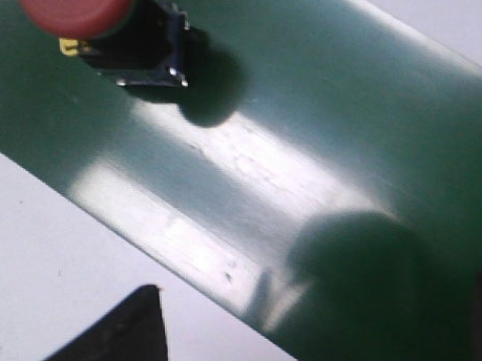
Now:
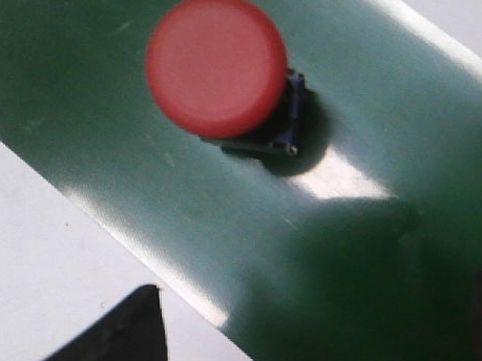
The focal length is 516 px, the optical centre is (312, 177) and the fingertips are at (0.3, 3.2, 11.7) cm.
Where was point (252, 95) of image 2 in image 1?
out of view
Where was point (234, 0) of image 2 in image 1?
out of view
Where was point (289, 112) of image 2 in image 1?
[164, 35]
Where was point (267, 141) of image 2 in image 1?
[152, 65]
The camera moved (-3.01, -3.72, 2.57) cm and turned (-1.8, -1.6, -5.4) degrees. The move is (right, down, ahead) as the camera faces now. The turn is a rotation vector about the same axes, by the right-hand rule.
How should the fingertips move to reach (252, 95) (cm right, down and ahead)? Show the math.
Match in image 1: out of view, so can't triangulate
Estimated depth ≈ 11.0 cm
Right of the camera = (x - centre x) * depth / focal length = (252 - 312) * 11.0 / 516 = -1.3 cm
Down from the camera = (y - centre y) * depth / focal length = (95 - 177) * 11.0 / 516 = -1.7 cm
From the fingertips = (right, down, depth) - fingertips = (-1.3, -1.7, 11.0) - (0.3, 3.2, 11.7) = (-1.6, -4.9, -0.7) cm
Would the fingertips close on that exact spot? no
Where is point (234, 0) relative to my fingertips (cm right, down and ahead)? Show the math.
Match in image 1: out of view, so can't triangulate
Estimated depth ≈ 11.1 cm
Right of the camera = (x - centre x) * depth / focal length = (234 - 312) * 11.1 / 516 = -1.7 cm
Down from the camera = (y - centre y) * depth / focal length = (0 - 177) * 11.1 / 516 = -3.8 cm
From the fingertips = (right, down, depth) - fingertips = (-1.7, -3.8, 11.1) - (0.3, 3.2, 11.7) = (-2.0, -7.0, -0.6) cm
Would the fingertips close on that exact spot? no
